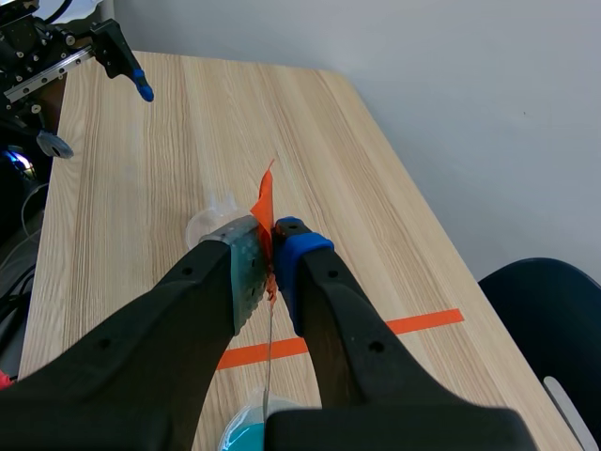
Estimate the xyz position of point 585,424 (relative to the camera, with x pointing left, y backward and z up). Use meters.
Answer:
(-0.387, -0.502, -0.278)

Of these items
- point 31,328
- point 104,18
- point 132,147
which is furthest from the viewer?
point 104,18

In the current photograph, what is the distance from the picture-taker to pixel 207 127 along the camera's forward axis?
2.157 ft

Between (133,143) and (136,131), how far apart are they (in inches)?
1.24

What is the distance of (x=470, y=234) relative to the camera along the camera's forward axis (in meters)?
1.105

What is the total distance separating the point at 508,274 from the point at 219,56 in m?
0.884

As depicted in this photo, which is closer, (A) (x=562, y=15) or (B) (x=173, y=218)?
(B) (x=173, y=218)

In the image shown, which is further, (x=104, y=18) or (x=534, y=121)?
(x=104, y=18)

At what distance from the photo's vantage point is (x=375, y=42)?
84.2 cm

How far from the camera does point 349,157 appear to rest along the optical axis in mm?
708

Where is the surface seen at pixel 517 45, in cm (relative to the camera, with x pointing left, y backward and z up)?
(-43.7, -74.7, 36.7)

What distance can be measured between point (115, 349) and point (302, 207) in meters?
0.535

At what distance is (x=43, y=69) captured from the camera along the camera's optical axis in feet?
1.206

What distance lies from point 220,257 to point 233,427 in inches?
13.29

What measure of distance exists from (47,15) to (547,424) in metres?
1.069

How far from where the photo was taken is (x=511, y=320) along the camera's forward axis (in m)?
0.595

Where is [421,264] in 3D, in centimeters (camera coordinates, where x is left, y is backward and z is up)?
(-18.0, -57.5, -6.4)

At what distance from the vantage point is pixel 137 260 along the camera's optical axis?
46.1 centimetres

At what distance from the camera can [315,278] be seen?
89 millimetres

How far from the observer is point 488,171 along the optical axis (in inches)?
37.43

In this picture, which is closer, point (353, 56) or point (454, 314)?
point (454, 314)

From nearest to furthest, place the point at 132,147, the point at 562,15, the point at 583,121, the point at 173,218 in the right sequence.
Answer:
the point at 173,218
the point at 132,147
the point at 562,15
the point at 583,121

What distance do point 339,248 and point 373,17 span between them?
56.5 cm
